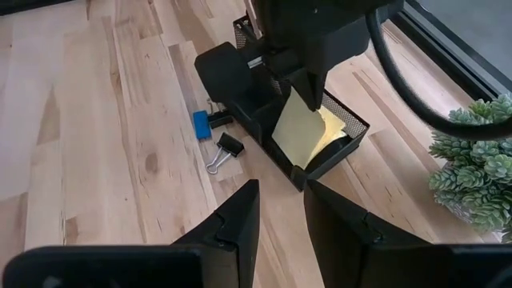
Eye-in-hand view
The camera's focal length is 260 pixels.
Left of the end effector or right of it, where's the black binder clip? -> left
left or right of the gripper, the blue block? -> left
How far does the hand need to go straight ahead to be even with the black binder clip? -> 22.5 centimeters
How far are the gripper fingertips from the black organizer at column 267, row 97? -> 26.4 centimeters
Need depth of the blue block from the camera. -> 36.4 centimeters
